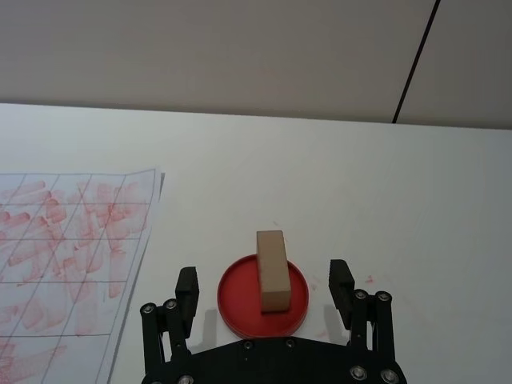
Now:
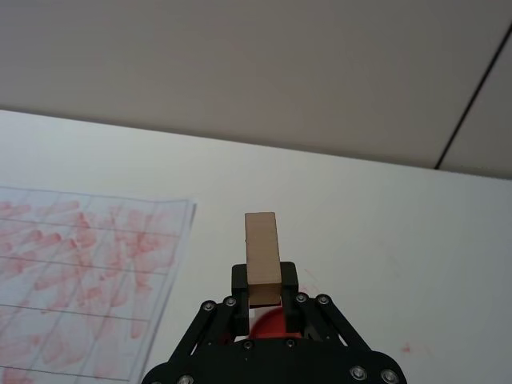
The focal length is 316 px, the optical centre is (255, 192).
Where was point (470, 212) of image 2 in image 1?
[422, 157]
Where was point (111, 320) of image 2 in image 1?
[88, 284]
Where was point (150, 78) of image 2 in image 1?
[106, 55]
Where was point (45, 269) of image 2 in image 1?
[16, 246]
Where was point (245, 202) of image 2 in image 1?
[211, 167]
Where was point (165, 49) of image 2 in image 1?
[117, 22]
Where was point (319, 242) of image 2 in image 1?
[285, 195]
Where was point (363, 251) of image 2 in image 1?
[326, 200]
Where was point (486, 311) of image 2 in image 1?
[437, 239]
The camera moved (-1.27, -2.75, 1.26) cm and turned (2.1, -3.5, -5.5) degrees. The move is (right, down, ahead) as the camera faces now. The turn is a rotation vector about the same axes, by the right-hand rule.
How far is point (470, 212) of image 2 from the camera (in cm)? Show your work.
In image 1: (422, 157)
Lens distortion: small
With the camera's turn undone = (422, 157) rotated by (-2.1, 3.5, 5.5) degrees = (449, 185)
Disparity in y = 185 - 212 = -27 px
Pixels from centre = 185 - 192 = -7 px
Depth = (focal length * move down - pixels from centre * move ahead) / disparity = (316 * (-2.75) - (-7) * 1.26) / (-27) = (-869 - (-8.82)) / (-27) = -860.18 / (-27) = 31.9 cm
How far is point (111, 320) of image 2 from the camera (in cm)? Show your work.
In image 1: (88, 284)
Lens distortion: small
With the camera's turn undone = (88, 284) rotated by (-2.1, 3.5, 5.5) degrees = (102, 278)
Disparity in y = 278 - 320 = -42 px
Pixels from centre = 278 - 192 = 86 px
Depth = (focal length * move down - pixels from centre * move ahead) / disparity = (316 * (-2.75) - 86 * 1.26) / (-42) = (-869 - 108.36) / (-42) = -977.36 / (-42) = 23.3 cm
